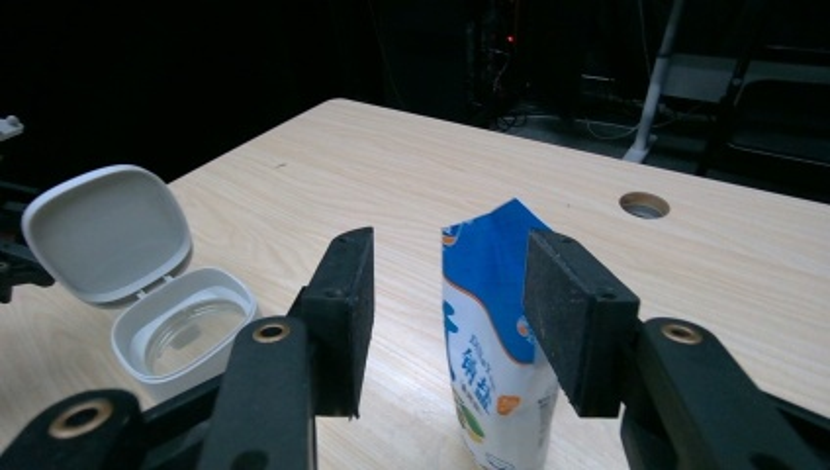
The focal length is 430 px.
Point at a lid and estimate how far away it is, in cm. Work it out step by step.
Location: (104, 224)
Edges: (76, 178), (141, 288)
Span in the image = sqrt((141 - 76)^2 + (288 - 178)^2) = 128 px
True span ≈ 7.7 cm
Depth = focal length * true span / span in the image = 430 * 7.7 / 128 = 25.9 cm
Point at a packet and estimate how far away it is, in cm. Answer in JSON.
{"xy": [506, 386], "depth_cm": 17.6}
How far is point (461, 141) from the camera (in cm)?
59.8
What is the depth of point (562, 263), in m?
0.084
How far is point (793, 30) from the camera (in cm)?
139.5
